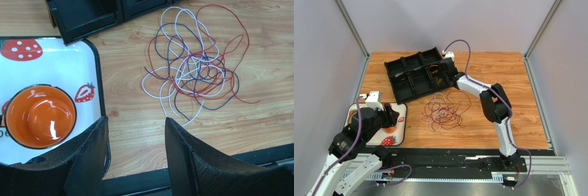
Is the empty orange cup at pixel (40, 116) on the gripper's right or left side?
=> I'm going with left.
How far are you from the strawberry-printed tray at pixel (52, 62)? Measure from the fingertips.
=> That's about 279 millimeters.
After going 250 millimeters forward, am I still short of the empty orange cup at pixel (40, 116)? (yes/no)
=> No
